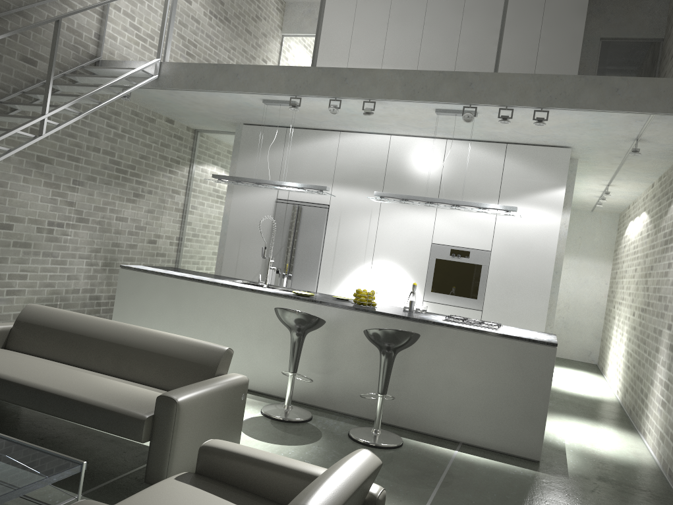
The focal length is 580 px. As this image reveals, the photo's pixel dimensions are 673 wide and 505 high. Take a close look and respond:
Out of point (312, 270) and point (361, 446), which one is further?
point (312, 270)

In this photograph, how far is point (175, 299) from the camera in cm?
596

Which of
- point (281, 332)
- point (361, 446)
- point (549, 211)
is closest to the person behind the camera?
point (361, 446)

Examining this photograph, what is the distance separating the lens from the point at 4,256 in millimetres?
6164

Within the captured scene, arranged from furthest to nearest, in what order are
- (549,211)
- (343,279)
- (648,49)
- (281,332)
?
(648,49), (343,279), (549,211), (281,332)

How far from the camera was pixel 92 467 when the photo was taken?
3418mm

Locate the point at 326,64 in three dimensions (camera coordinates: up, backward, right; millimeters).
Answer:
(3178, -9907, -167)

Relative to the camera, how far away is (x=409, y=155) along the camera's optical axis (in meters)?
7.16

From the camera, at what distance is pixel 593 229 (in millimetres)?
11663

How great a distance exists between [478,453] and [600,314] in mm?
7939

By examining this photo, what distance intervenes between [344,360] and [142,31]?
5.19 meters

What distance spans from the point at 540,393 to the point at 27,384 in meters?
3.74

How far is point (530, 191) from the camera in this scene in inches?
262

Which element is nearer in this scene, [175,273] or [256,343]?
[256,343]

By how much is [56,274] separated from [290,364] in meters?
3.49

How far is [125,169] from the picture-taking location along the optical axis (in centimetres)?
768

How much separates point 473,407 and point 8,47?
5656 mm

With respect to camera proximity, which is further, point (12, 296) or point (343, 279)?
point (343, 279)

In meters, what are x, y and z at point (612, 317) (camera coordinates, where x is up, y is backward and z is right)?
(-1.13, -10.19, 4.82)

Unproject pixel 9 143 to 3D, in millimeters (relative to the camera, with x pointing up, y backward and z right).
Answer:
(1125, -6030, -3372)

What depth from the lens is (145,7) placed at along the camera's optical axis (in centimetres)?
760

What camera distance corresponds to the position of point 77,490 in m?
3.10

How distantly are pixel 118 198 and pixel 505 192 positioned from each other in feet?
16.0
